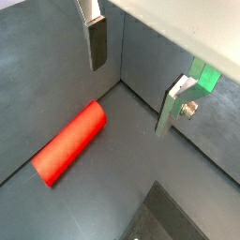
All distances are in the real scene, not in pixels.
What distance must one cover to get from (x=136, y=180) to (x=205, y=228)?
0.429 ft

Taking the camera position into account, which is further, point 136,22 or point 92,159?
point 136,22

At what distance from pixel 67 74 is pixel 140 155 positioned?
0.212 metres

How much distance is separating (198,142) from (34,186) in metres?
0.341

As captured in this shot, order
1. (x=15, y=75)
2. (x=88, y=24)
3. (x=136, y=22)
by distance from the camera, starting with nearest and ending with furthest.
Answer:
(x=88, y=24) < (x=15, y=75) < (x=136, y=22)

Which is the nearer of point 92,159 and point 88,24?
point 88,24

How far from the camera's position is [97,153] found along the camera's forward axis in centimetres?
31.7

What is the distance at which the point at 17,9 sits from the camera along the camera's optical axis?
28.3 centimetres

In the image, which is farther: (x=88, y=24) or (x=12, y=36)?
(x=12, y=36)

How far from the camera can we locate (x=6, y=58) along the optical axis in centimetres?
27.7

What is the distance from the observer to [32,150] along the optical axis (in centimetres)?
30.4

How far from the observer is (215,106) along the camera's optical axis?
297 mm

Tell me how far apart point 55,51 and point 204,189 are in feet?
1.227

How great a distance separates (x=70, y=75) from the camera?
0.340m

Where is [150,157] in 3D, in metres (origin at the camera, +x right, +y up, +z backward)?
(0.071, -0.057, -0.312)

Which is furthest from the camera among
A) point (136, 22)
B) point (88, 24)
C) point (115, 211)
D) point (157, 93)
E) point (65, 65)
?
point (136, 22)

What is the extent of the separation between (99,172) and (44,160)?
103 millimetres

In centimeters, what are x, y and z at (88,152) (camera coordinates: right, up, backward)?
(-6.2, -5.1, -31.7)

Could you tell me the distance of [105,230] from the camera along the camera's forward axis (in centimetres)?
24.9

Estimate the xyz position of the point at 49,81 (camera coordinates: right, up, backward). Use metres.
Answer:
(-0.147, 0.065, -0.317)

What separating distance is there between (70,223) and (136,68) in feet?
0.998

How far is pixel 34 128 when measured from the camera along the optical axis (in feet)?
0.999

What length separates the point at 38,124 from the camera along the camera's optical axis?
0.309 m
